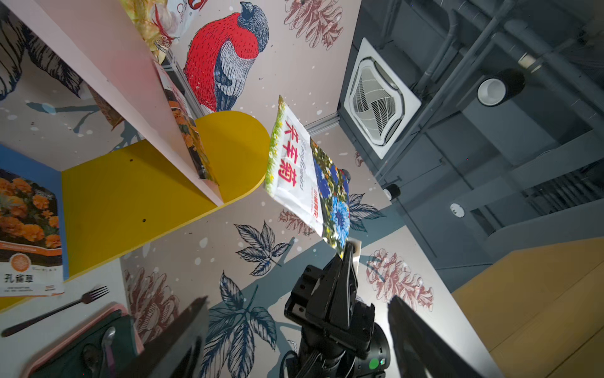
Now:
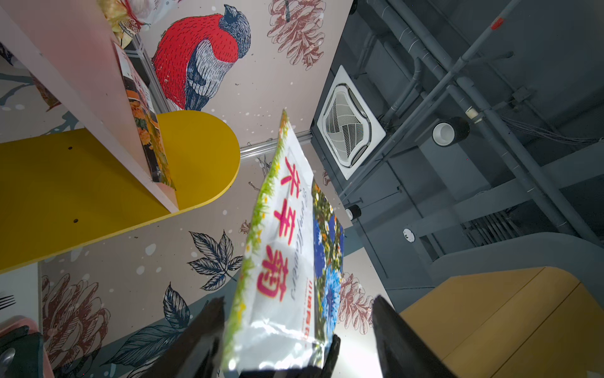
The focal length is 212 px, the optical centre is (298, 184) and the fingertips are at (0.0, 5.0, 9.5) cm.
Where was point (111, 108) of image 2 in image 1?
[160, 118]
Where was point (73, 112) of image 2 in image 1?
[134, 125]
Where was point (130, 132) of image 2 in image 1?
[176, 137]
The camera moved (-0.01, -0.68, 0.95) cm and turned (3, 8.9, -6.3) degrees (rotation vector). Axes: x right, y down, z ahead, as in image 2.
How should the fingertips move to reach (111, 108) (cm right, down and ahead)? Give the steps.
Same point in image 1: (160, 118)
Lens distortion: small
With the camera's turn undone = (160, 118) rotated by (-3, -8.9, 6.3) degrees = (119, 105)
Parallax in x = 119 - 111 = 8 px, too small to triangulate
Depth ≈ 19.8 cm
Right of the camera ≈ -17.5 cm
Down from the camera ≈ -6.7 cm
Offset = (right, down, depth) - fingertips = (-17.5, -6.7, 19.8) - (0.0, 5.0, 9.5) = (-17.5, -11.7, 10.3) cm
Would the fingertips close on that exact spot? no
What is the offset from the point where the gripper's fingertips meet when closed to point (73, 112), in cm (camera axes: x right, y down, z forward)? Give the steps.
Same point in image 1: (134, 125)
Lens distortion: small
With the camera's turn undone = (134, 125) rotated by (-3, -8.9, 6.3) degrees = (86, 107)
Parallax in x = 86 - 73 = 13 px
Pixels from centre = 86 - 298 = -212 px
Depth = (focal length × move right - pixels from centre × move ahead) / parallax = (212 × (-0.01) - (-212) × 0.95) / 13 = (-2.12 - (-201.4)) / 13 = 199.28 / 13 = 15.3 cm
Right of the camera ≈ -16.3 cm
Down from the camera ≈ -4.9 cm
Offset = (right, down, depth) - fingertips = (-16.3, -4.9, 15.3) - (0.0, 5.0, 9.5) = (-16.3, -9.9, 5.8) cm
Would the fingertips close on that exact spot? no
